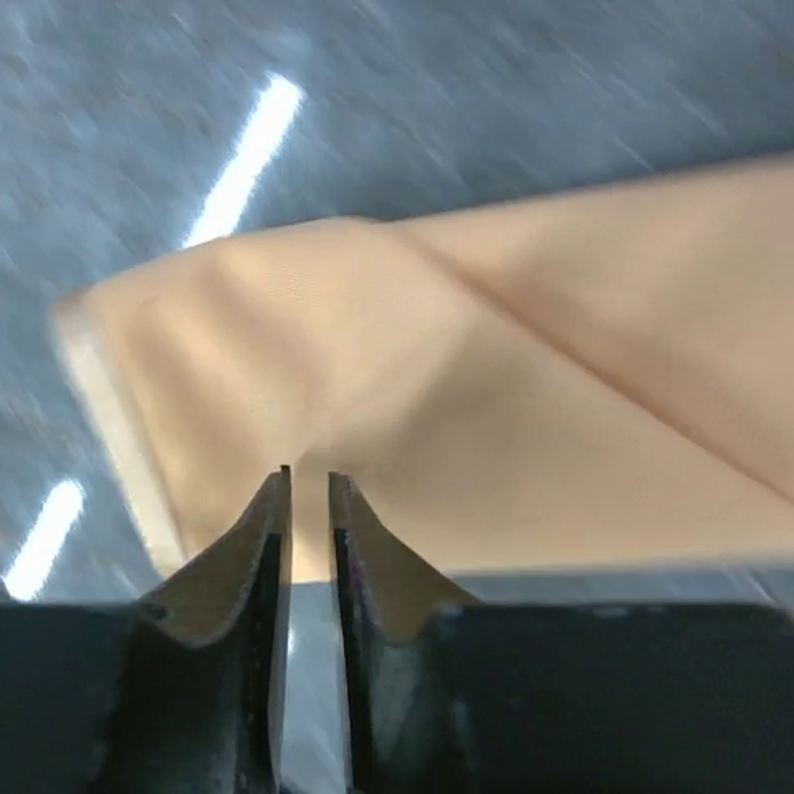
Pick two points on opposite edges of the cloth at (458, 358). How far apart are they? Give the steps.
Physical span: about 8.8 cm
Opposite edges: (452, 213), (467, 572)
Span in the image = sqrt((467 - 452)^2 + (572 - 213)^2) = 359 px
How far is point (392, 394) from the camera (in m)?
0.150
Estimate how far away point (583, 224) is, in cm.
13.6
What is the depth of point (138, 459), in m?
0.179
